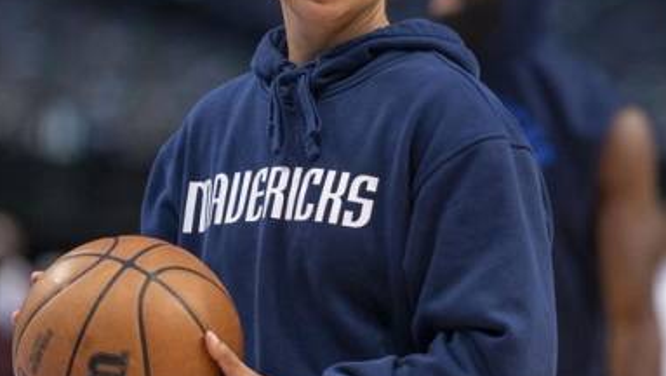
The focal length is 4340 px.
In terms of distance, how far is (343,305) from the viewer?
528 cm

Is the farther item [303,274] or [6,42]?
[6,42]

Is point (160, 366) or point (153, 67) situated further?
point (153, 67)

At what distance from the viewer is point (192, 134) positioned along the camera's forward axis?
593cm

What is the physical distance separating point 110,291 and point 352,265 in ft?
0.97

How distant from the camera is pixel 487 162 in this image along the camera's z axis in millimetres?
5204

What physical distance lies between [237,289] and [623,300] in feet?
12.4

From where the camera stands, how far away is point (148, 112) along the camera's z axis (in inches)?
1007

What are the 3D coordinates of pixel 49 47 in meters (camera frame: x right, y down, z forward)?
(-1.83, -0.90, 28.02)

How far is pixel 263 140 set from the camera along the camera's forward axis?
5578 millimetres

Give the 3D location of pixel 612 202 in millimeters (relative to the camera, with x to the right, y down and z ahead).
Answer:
(596, 32, 9230)

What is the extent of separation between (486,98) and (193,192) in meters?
0.54

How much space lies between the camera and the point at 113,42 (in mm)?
29344

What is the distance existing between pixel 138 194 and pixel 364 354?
1915cm

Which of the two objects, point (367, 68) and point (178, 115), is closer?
point (367, 68)

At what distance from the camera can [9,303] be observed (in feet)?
62.3

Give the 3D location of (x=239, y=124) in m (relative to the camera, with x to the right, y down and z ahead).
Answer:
(-0.12, -0.08, 5.74)

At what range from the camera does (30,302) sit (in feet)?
17.5

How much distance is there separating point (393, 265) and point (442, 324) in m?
0.14

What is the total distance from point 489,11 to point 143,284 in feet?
12.3

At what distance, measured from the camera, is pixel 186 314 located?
16.8 feet
